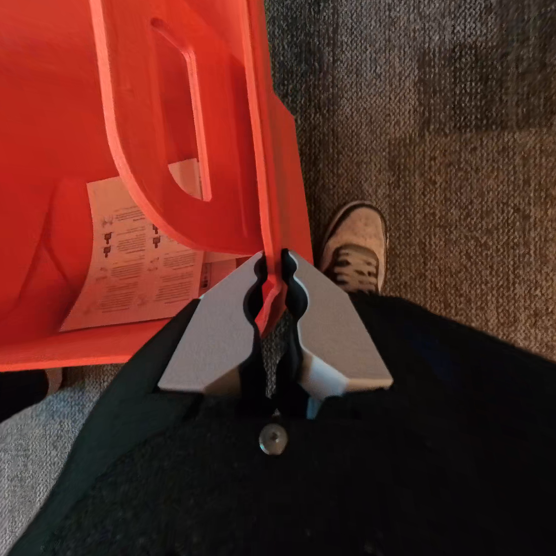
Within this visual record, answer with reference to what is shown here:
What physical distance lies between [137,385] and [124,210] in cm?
31.3

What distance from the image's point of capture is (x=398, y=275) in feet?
1.284

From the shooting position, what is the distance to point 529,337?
0.370 metres

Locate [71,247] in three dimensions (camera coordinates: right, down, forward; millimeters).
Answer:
(-269, -40, 305)

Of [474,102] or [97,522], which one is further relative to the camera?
[474,102]

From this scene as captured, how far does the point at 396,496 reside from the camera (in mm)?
42

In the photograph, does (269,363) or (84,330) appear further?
(269,363)

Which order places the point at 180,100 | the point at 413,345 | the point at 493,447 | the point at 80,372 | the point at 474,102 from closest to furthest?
the point at 493,447 → the point at 413,345 → the point at 180,100 → the point at 474,102 → the point at 80,372

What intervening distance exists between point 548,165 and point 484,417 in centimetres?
46.5

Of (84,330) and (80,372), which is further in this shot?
(80,372)

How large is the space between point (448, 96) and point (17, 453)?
103.2 cm

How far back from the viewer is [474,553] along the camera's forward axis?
3.6cm

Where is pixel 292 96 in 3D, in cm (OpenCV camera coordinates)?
(2.5, -31.5, 40.6)

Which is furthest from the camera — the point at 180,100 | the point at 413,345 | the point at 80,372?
the point at 80,372

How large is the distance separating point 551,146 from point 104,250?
2.218 feet

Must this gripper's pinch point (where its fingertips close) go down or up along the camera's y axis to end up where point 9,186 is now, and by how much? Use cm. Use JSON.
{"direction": "up", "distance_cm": 8.1}

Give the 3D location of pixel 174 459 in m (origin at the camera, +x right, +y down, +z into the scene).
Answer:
(-0.021, 0.036, 0.047)

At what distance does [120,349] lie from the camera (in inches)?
6.03

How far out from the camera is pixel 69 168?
0.296 meters

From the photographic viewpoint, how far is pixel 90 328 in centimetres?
24.7

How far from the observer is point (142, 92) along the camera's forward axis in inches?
4.59

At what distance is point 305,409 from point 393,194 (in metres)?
0.357

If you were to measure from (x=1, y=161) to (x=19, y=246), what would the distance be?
88mm

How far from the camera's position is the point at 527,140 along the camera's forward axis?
367mm

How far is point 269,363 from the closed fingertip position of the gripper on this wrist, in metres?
0.317

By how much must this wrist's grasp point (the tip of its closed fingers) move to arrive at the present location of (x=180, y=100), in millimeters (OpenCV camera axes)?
(-97, -163, 83)

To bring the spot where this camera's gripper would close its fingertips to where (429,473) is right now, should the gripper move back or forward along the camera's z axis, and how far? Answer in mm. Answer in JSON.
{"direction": "back", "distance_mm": 108}
